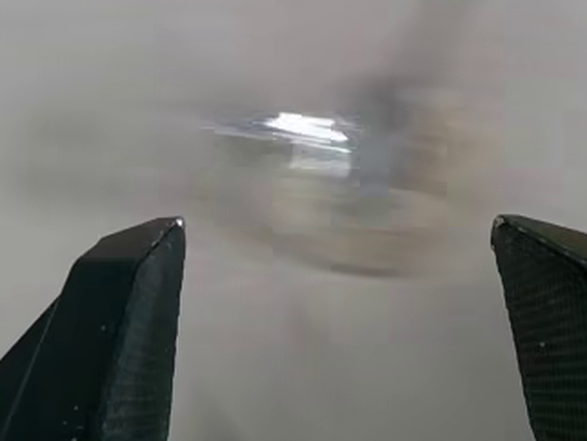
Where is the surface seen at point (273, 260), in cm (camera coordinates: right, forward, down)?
(-0.5, 17.7, 1.0)

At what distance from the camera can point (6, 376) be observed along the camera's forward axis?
2.57 inches

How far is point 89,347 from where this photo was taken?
0.066 metres

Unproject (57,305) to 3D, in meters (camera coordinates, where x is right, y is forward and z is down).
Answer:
(-0.023, 0.070, 0.008)

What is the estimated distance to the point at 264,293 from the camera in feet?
0.555

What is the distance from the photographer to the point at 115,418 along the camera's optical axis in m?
0.064

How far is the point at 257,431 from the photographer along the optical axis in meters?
0.141

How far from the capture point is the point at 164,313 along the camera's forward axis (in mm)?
93

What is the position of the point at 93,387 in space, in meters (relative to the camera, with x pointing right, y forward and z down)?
(-0.017, 0.062, 0.015)

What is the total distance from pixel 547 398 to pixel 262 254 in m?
0.101

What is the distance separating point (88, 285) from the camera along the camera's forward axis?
7.3 centimetres

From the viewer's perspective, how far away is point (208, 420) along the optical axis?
14.2cm

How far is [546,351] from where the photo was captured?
86 millimetres
